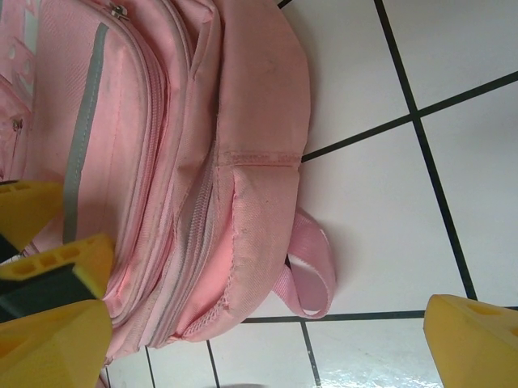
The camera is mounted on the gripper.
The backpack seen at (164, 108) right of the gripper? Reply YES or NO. NO
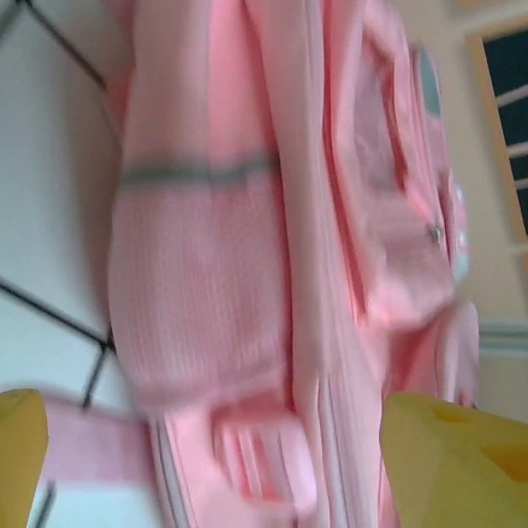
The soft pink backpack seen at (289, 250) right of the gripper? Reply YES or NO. YES
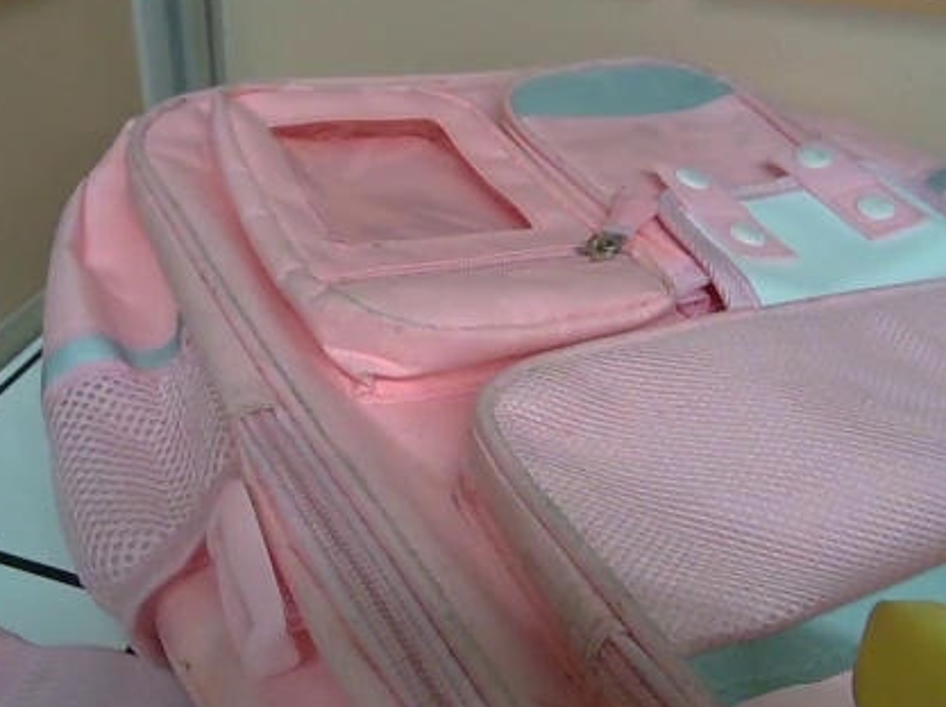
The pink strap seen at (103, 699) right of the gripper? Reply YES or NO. NO
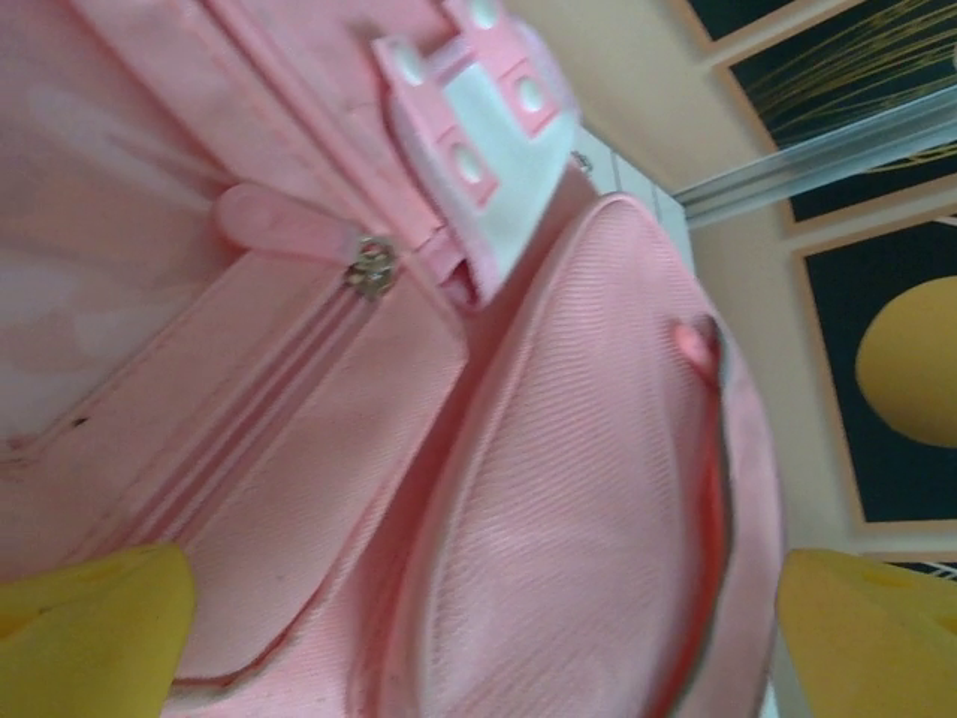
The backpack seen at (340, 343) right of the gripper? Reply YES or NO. NO
